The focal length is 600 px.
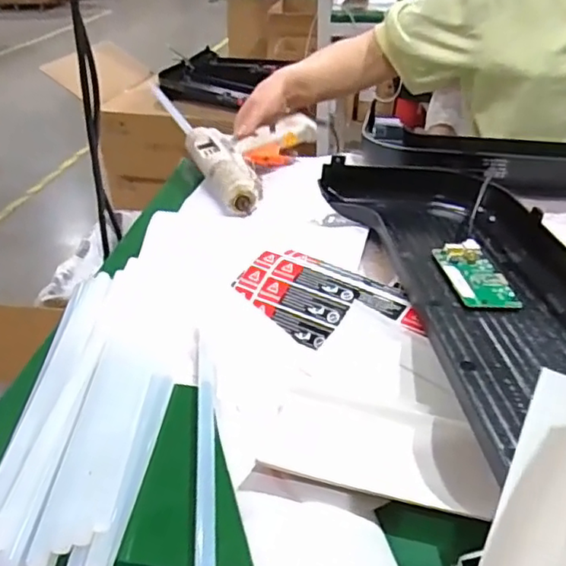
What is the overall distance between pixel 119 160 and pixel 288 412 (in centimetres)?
189.8

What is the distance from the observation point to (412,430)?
0.403m

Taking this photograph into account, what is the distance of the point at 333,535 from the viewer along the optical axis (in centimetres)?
34.9

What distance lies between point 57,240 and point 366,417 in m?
2.502

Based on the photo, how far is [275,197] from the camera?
717 millimetres

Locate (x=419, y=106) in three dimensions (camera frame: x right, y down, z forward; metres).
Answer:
(0.593, -0.765, 2.624)

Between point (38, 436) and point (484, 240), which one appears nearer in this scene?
point (38, 436)

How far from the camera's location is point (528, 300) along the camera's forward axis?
501 mm

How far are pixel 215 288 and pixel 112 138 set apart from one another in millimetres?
1732

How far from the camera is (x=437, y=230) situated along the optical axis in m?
0.598

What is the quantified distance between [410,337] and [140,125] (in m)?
1.815

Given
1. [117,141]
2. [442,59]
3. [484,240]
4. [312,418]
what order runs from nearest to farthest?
1. [312,418]
2. [484,240]
3. [442,59]
4. [117,141]

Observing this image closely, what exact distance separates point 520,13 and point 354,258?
0.521 m

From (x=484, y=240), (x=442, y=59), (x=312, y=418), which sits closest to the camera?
(x=312, y=418)

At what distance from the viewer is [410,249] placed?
556 millimetres

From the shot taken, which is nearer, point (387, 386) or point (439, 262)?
point (387, 386)

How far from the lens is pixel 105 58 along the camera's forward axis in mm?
2191

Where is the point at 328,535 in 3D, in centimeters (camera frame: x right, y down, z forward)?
(2.6, 14.6, 34.9)

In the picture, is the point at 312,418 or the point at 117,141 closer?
the point at 312,418

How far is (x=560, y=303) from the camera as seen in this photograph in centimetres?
49.3

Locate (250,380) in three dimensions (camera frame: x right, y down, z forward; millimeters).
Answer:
(-24, 73, 451)

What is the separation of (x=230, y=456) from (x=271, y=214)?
33.9 centimetres

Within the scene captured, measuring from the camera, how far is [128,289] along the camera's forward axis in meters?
0.541
